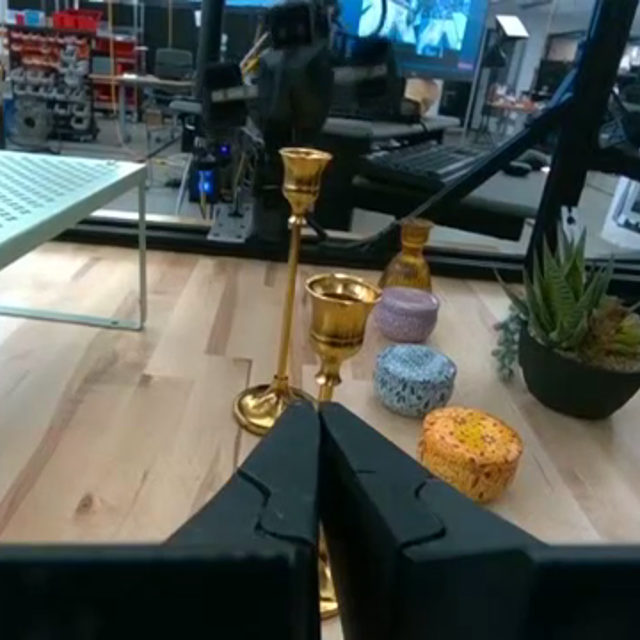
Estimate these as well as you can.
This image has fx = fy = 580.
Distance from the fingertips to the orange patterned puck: 28.4 cm.
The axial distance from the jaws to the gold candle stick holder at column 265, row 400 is 30.3 cm.
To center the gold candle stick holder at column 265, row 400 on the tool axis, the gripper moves 1.0 cm to the left and 15.3 cm down.
